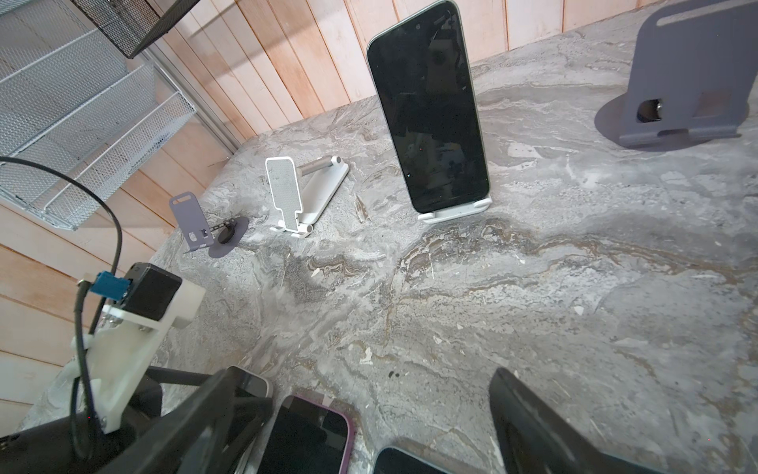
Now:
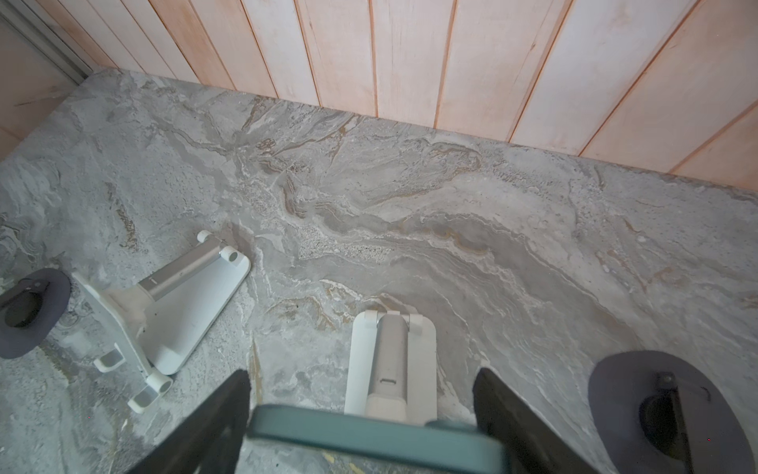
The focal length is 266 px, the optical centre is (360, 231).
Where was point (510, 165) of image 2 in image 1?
[511, 58]
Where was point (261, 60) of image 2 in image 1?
[339, 79]
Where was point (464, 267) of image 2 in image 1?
[488, 112]
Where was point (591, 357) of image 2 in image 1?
[593, 109]
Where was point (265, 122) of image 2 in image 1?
[345, 115]
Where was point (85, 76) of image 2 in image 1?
[237, 148]
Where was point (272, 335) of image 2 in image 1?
[368, 189]
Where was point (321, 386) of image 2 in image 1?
[404, 196]
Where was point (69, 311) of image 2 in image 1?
[249, 228]
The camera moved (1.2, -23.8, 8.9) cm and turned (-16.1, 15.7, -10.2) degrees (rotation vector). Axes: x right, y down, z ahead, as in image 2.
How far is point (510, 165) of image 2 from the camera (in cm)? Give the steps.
Same point in image 1: (511, 58)
Lens distortion: small, but non-square pixels can throw off triangulation
Estimated depth ≈ 26.6 cm
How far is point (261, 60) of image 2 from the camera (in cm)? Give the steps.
Same point in image 1: (339, 79)
Lens distortion: small, but non-square pixels can throw off triangulation
Estimated depth ≈ 31.8 cm
